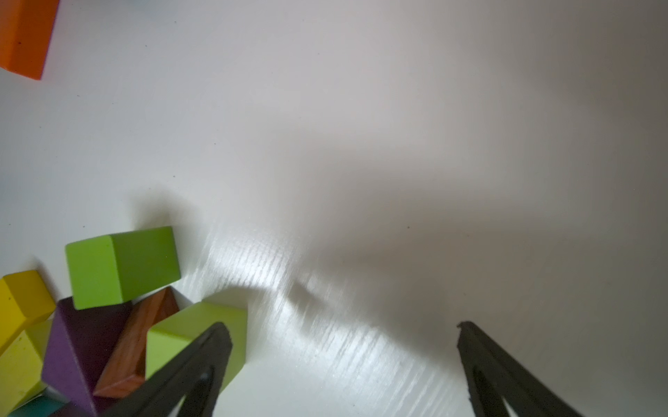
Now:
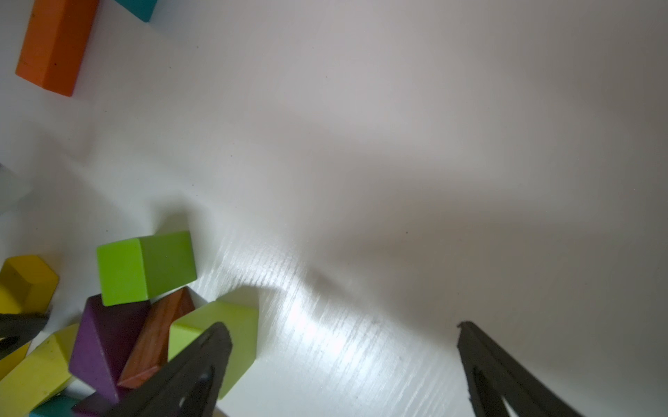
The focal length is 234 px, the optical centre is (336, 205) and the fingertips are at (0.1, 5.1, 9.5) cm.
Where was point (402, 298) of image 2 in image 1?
[398, 301]
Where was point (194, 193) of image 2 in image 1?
[175, 185]
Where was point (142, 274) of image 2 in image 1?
[116, 275]
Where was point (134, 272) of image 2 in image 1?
[108, 272]
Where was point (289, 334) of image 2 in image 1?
[281, 337]
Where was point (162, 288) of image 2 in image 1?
[144, 289]
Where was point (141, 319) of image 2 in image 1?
[121, 322]
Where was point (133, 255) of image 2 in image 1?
[105, 253]
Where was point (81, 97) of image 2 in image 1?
[50, 80]
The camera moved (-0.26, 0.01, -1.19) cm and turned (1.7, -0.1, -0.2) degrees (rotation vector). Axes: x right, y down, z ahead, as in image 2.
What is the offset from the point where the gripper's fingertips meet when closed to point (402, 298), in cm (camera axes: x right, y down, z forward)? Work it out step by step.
In image 1: (398, 301)
Lens distortion: small
With the camera's turn undone = (398, 301) rotated by (-1.7, 0.1, 0.2) degrees = (399, 309)
Parallax in y = 309 − 298 = 11 px
Pixels from centre = 309 − 205 = 104 px
Depth = (focal length × move down − pixels from centre × move ahead) ÷ parallax = (234 × 0.01 − 104 × (-1.19)) ÷ 11 = (2.34 − (-123.76)) ÷ 11 = 126.1 ÷ 11 = 11.5 cm
Right of the camera ≈ 3.2 cm
Down from the camera ≈ 4.2 cm
Offset = (right, down, depth) − fingertips = (3.2, 4.2, 11.5) − (0.1, 5.1, 9.5) = (3.1, -0.9, 2.0) cm
Between the fingers? no
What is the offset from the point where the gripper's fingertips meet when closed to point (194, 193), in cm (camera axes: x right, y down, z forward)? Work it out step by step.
In image 1: (175, 185)
Lens distortion: small
With the camera's turn undone = (175, 185) rotated by (-1.7, 0.1, 0.2) degrees = (176, 191)
Parallax in x = 176 − 194 = -18 px
Pixels from centre = 176 − 336 = -160 px
Depth = (focal length × move right − pixels from centre × move ahead) ÷ parallax = (234 × (-0.26) − (-160) × (-1.19)) ÷ (-18) = (-60.84 − 190.4) ÷ (-18) = -251.24 ÷ (-18) = 14.0 cm
Right of the camera = (x − centre x) × depth ÷ focal length = (194 − 336) × 14.0 ÷ 234 = -8.5 cm
Down from the camera = (y − centre y) × depth ÷ focal length = (193 − 205) × 14.0 ÷ 234 = -0.7 cm
Offset = (right, down, depth) − fingertips = (-8.5, -0.7, 14.0) − (0.1, 5.1, 9.5) = (-8.6, -5.8, 4.5) cm
Between the fingers? no
